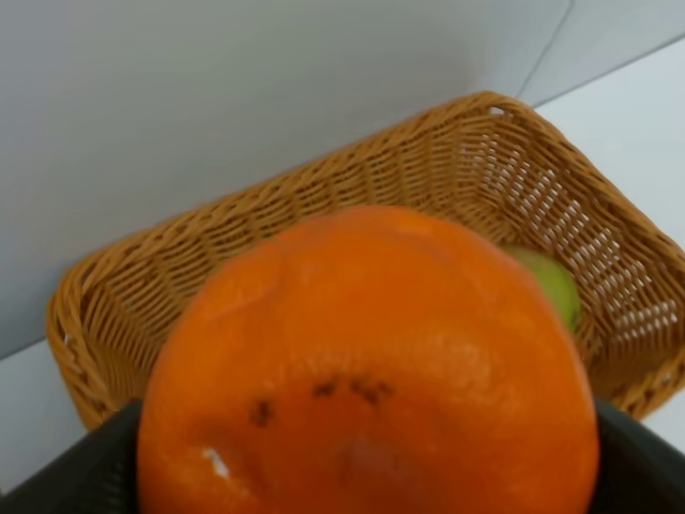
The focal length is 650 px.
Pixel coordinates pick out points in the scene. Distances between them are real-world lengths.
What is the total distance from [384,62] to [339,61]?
0.033 meters

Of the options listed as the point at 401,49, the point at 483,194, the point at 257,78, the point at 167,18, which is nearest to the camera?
the point at 167,18

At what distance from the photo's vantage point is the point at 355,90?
38.2 cm

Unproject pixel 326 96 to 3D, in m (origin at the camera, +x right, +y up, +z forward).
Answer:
(-0.009, 0.090, 0.373)

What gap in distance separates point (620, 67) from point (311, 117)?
29.9 cm

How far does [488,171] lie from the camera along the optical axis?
423 millimetres

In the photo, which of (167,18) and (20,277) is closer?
(167,18)

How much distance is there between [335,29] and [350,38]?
1.3 centimetres

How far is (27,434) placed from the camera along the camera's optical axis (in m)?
0.338

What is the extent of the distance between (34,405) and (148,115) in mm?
166

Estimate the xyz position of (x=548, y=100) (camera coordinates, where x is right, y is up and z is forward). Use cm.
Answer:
(16.1, 12.1, 51.4)

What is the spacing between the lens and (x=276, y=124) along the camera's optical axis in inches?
14.47

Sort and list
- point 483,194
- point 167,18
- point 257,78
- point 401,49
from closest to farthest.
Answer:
point 167,18, point 257,78, point 401,49, point 483,194

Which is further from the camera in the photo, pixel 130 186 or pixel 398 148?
pixel 398 148

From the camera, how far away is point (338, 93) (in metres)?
0.377

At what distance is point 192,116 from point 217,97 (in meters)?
0.016

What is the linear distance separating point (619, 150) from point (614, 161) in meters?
0.013

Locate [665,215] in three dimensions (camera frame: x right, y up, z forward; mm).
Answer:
(222, 27, 454)

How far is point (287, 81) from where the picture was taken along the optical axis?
34.5cm

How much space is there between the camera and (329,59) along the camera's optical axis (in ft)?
1.145

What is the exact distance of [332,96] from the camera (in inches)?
14.76

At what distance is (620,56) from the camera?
51.7 cm

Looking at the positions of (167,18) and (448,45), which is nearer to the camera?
(167,18)
